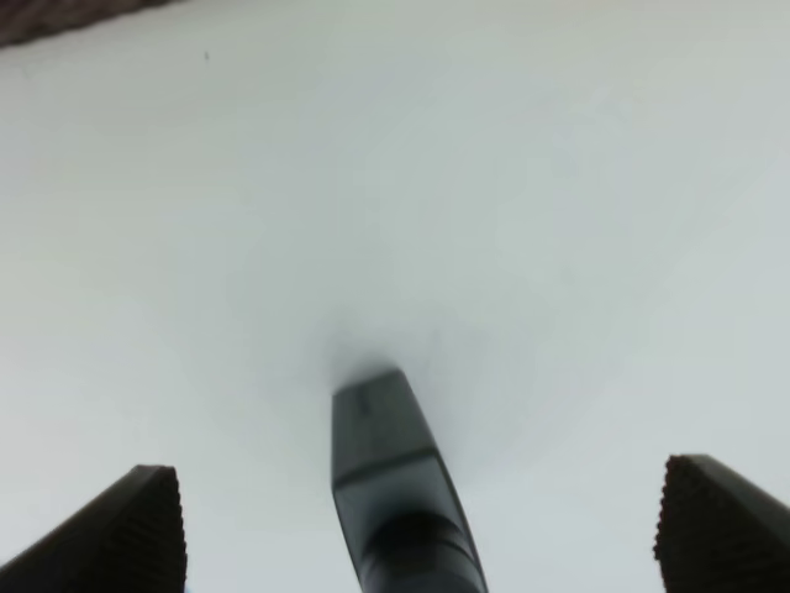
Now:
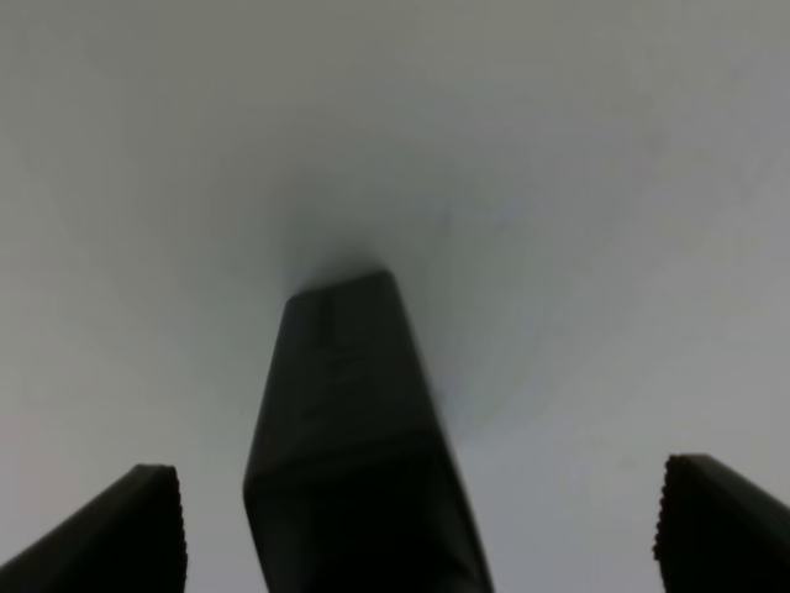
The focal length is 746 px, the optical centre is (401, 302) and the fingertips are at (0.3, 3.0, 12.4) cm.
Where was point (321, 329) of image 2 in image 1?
[358, 410]
